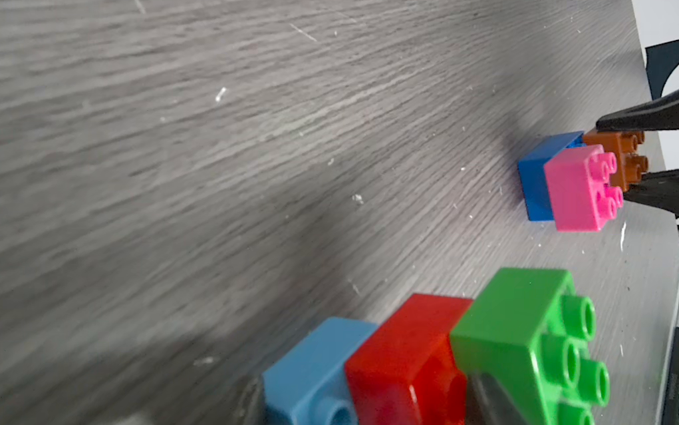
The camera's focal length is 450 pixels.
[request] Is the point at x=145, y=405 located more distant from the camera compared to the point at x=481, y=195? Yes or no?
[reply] No.
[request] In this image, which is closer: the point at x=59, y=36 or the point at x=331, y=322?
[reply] the point at x=59, y=36
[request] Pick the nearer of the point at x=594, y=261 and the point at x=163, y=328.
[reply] Pretty sure it's the point at x=163, y=328.
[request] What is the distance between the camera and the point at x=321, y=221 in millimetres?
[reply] About 123 mm from the camera.
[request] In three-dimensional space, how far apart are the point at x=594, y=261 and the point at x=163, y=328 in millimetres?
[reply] They're about 305 mm apart.
